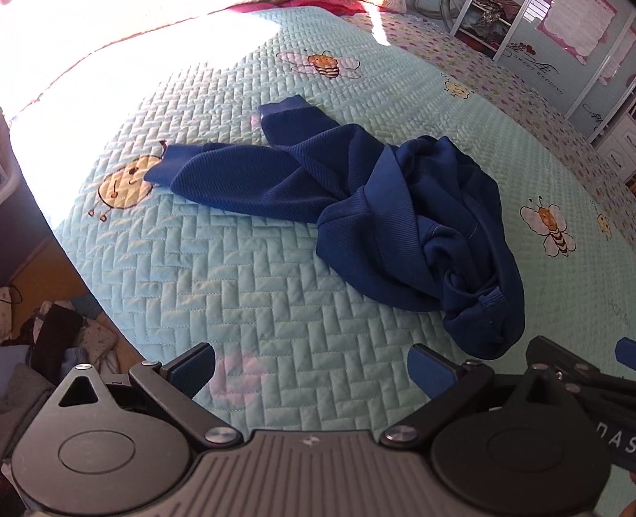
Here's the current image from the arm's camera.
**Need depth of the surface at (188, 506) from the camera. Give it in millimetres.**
36

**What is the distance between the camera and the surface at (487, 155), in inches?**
20.2

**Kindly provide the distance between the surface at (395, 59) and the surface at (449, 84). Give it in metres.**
0.158

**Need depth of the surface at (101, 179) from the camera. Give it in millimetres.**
300

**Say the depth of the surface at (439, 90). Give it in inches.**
24.5

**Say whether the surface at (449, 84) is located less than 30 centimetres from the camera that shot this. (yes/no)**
No.

